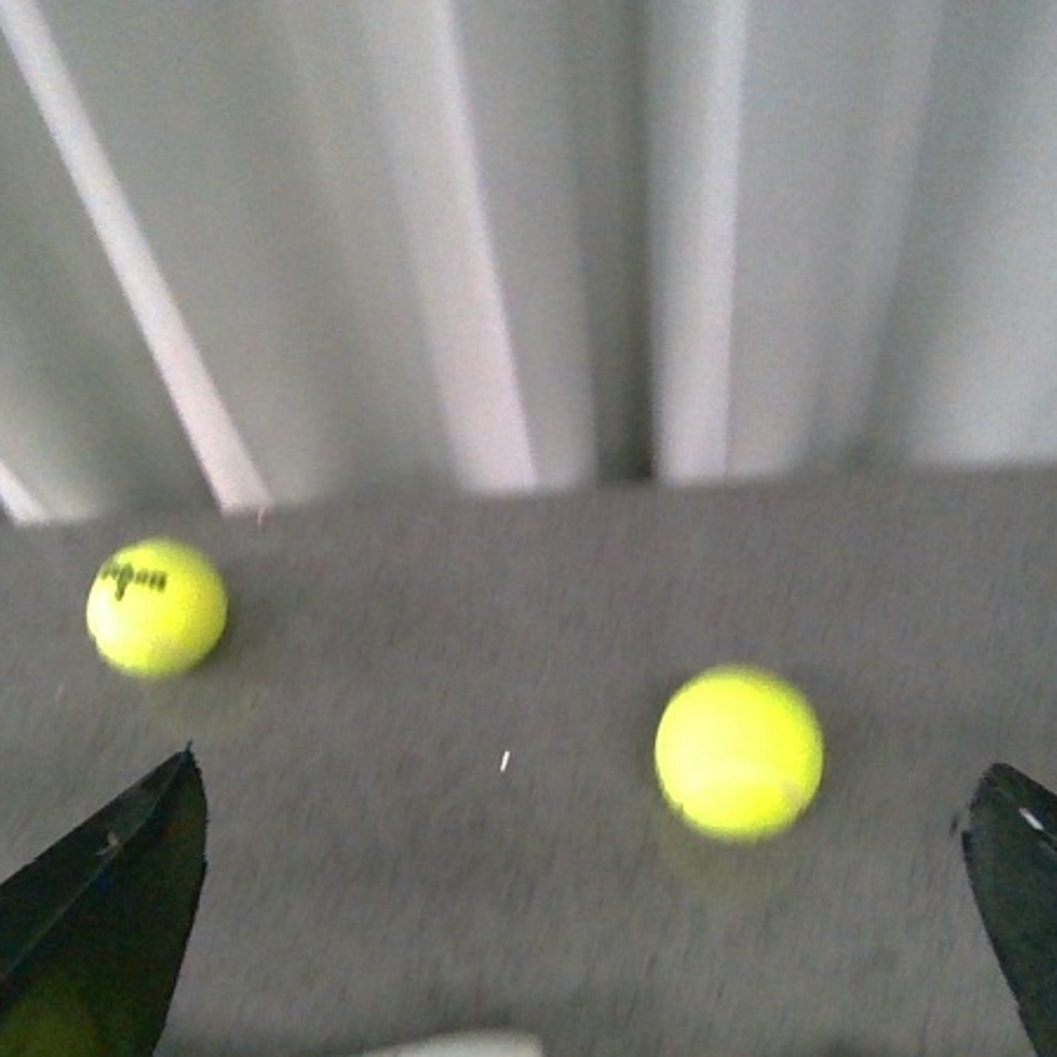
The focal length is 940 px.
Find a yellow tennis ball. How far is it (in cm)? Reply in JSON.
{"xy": [741, 738], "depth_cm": 36.3}
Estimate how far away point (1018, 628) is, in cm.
45.6
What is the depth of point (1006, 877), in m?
0.092
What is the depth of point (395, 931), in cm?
39.2
